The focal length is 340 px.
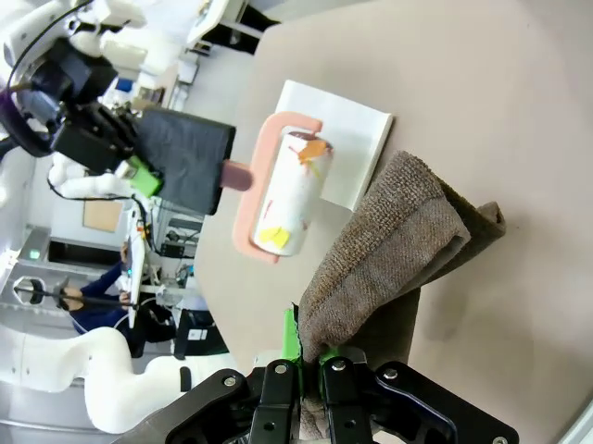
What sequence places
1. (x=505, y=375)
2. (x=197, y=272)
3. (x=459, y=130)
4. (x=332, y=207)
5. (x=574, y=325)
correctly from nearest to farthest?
(x=574, y=325)
(x=505, y=375)
(x=459, y=130)
(x=332, y=207)
(x=197, y=272)

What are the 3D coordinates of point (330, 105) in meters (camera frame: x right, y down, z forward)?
(0.035, -0.125, 0.328)

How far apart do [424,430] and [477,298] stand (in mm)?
179

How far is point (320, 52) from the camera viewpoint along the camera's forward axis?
457 millimetres

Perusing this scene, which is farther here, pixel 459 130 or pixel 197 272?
pixel 197 272

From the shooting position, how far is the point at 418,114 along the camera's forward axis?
0.298 m

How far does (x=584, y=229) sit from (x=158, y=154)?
1.125 ft

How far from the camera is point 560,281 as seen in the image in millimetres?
174

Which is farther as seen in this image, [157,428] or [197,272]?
[197,272]

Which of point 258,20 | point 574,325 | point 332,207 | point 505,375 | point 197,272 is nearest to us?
point 574,325

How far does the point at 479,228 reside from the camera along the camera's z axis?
138 millimetres

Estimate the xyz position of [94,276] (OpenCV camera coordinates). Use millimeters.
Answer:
(-3025, 714, 4430)

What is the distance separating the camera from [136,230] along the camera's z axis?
216.2cm

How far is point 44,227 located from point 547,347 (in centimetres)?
577.7

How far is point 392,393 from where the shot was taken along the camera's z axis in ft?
0.291

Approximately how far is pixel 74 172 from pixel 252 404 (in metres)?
2.134

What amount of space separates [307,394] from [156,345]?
115.18 inches

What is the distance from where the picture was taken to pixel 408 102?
0.311 meters

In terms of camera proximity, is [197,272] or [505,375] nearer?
[505,375]

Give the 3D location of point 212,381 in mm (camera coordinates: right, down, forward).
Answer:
(-26, 47, 95)

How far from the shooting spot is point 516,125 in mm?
213

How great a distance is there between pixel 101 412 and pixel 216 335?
5.265 feet

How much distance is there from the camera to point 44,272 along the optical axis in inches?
152.99
